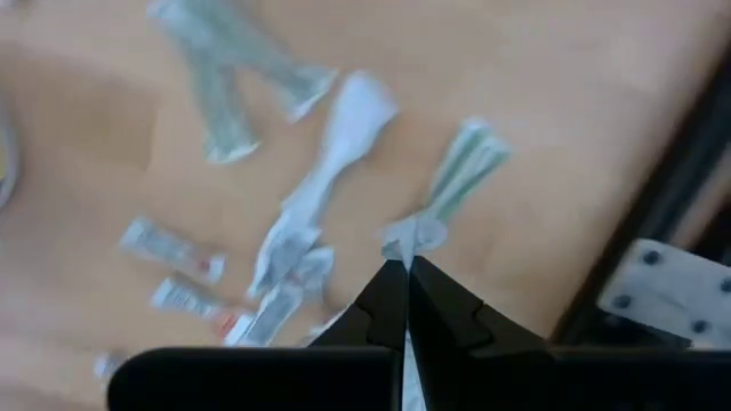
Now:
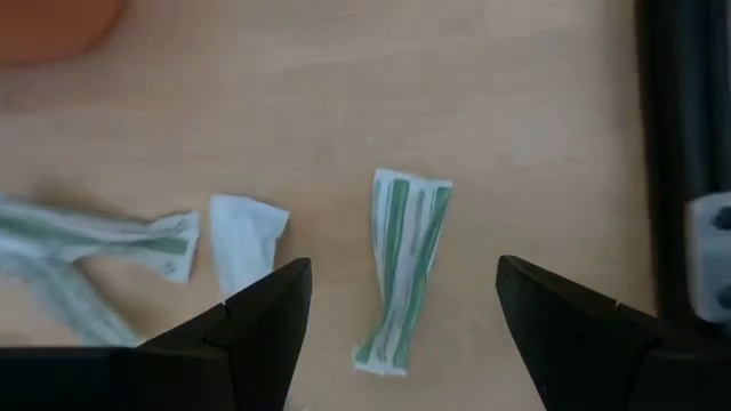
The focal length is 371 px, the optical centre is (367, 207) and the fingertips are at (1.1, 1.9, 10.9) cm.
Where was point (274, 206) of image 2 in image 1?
[389, 102]
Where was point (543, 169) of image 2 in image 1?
[568, 174]
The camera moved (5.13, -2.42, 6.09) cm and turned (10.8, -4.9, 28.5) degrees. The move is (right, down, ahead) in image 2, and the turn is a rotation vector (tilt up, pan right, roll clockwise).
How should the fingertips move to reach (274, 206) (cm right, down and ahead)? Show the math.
In image 1: (389, 102)
Lens distortion: small
With the camera's turn undone = (389, 102) rotated by (-10.8, 4.9, -28.5) degrees = (384, 166)
Shift in x = 384 − 274 = 110 px
Pixels from centre = 384 − 367 = 17 px
Depth = (focal length × move right − pixels from centre × move ahead) ÷ shift = (371 × 5.13 − 17 × 6.09) ÷ 110 = (1903.23 − 103.53) ÷ 110 = 1799.7 ÷ 110 = 16.4 cm
Right of the camera = (x − centre x) × depth ÷ focal length = (274 − 367) × 16.4 ÷ 371 = -4.1 cm
Down from the camera = (y − centre y) × depth ÷ focal length = (206 − 207) × 16.4 ÷ 371 = 0.0 cm
From the fingertips = (right, down, depth) − fingertips = (-4.1, 0.0, 16.4) − (1.1, 1.9, 10.9) = (-5.2, -1.9, 5.5) cm
Would the fingertips close on that exact spot? no
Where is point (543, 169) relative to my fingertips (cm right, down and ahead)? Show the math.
In image 1: (568, 174)
Lens distortion: small
With the camera's turn undone = (568, 174) rotated by (-10.8, 4.9, -28.5) degrees = (580, 139)
Shift in x = 580 − 543 = 37 px
Pixels from centre = 580 − 367 = 213 px
Depth = (focal length × move right − pixels from centre × move ahead) ÷ shift = (371 × 5.13 − 213 × 6.09) ÷ 37 = (1903.23 − 1297.17) ÷ 37 = 606.06 ÷ 37 = 16.4 cm
Right of the camera = (x − centre x) × depth ÷ focal length = (543 − 367) × 16.4 ÷ 371 = 7.8 cm
Down from the camera = (y − centre y) × depth ÷ focal length = (169 − 207) × 16.4 ÷ 371 = -1.7 cm
From the fingertips = (right, down, depth) − fingertips = (7.8, -1.7, 16.4) − (1.1, 1.9, 10.9) = (6.7, -3.6, 5.5) cm
Would the fingertips close on that exact spot? no
